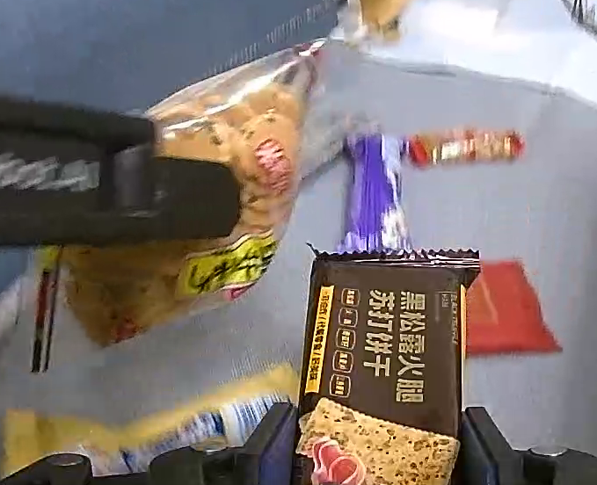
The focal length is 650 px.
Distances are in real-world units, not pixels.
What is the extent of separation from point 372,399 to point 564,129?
341mm

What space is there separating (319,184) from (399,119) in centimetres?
8.9

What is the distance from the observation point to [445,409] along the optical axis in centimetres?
12.7

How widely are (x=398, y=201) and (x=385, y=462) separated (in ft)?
0.743

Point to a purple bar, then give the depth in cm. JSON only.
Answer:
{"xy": [378, 197], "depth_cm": 33.3}

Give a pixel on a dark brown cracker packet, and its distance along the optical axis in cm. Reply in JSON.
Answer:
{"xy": [387, 381], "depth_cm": 13.3}

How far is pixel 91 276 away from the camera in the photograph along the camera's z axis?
16.0 centimetres

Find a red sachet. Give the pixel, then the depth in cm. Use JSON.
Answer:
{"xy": [505, 307], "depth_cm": 28.3}

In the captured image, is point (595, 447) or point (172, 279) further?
point (595, 447)

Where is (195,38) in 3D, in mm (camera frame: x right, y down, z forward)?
(-66, -127, 392)

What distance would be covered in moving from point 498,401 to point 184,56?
27.0 centimetres

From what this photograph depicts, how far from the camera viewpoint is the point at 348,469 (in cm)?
12.3

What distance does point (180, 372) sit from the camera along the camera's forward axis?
27.2 cm

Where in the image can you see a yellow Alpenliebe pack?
[176, 430]

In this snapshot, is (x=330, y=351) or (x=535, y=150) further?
(x=535, y=150)

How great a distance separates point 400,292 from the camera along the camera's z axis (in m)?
0.148

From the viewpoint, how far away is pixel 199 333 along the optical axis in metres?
0.289

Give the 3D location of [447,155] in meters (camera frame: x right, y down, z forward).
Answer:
(0.090, -0.053, 0.389)

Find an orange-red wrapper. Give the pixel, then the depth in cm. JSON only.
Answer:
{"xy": [466, 148], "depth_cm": 39.0}

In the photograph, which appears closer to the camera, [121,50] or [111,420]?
[111,420]

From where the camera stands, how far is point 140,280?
163mm

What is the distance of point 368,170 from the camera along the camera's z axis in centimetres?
35.1
